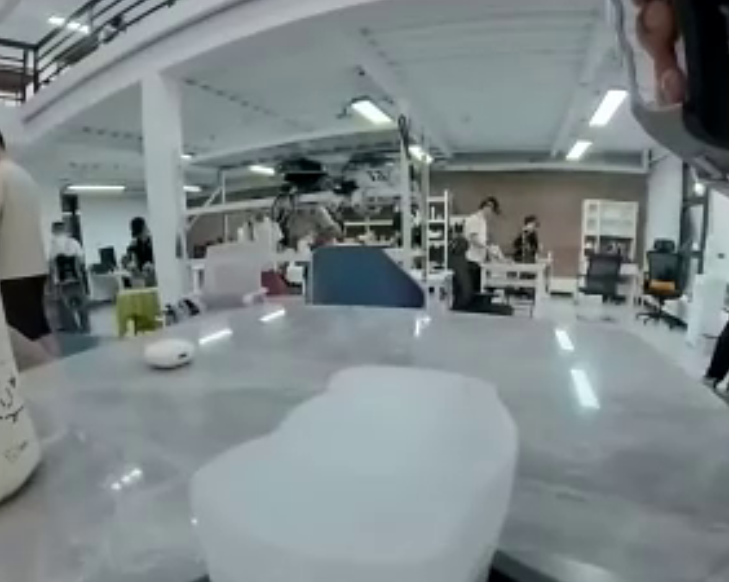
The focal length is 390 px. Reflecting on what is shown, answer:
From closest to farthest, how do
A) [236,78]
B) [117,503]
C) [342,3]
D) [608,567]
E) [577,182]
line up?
[608,567] < [117,503] < [342,3] < [236,78] < [577,182]

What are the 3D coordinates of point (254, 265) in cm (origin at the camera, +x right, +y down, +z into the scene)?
(-70.8, -17.8, 250.1)

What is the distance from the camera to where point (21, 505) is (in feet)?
0.463

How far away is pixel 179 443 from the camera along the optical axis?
0.214 meters

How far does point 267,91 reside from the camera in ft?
13.947

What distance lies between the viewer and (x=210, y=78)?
12.314 feet

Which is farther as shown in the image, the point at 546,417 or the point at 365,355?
the point at 365,355

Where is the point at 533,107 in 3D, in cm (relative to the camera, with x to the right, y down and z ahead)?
(211.1, -238.0, 466.3)

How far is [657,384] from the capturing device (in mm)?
291

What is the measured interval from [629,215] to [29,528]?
23.342ft

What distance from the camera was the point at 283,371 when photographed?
1.138ft

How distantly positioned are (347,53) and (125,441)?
3603 millimetres

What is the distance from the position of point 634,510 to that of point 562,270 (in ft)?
22.220

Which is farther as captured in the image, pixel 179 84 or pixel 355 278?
pixel 179 84

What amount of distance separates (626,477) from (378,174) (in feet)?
8.523

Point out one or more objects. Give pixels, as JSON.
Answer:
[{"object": "frosted white lid", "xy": [363, 469]}]

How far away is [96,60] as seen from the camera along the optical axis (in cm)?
306.6

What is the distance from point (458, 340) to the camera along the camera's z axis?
44.5 centimetres
